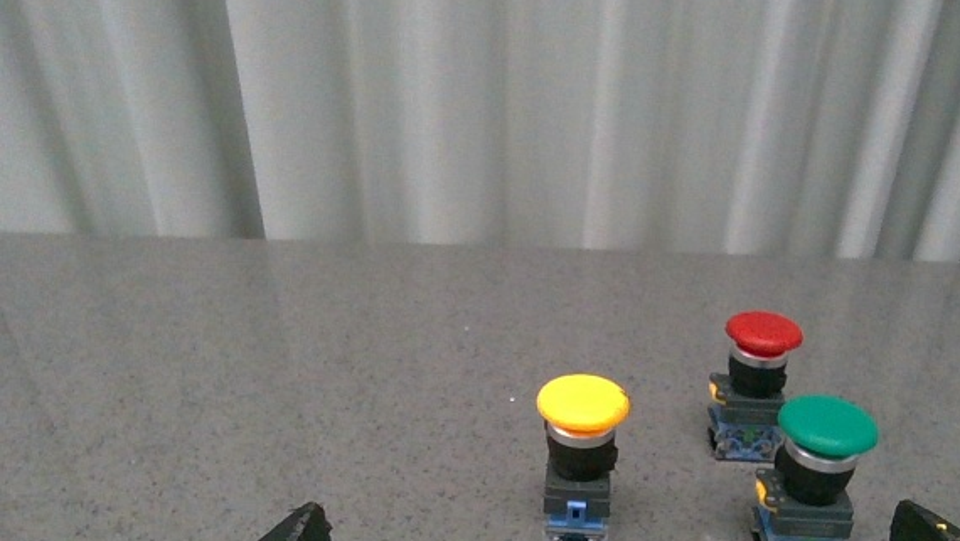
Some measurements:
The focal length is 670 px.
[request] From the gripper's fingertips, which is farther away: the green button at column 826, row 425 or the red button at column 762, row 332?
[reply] The red button.
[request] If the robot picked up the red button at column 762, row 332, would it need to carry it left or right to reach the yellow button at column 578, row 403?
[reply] Left.
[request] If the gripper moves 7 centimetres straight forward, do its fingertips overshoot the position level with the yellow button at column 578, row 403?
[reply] No.
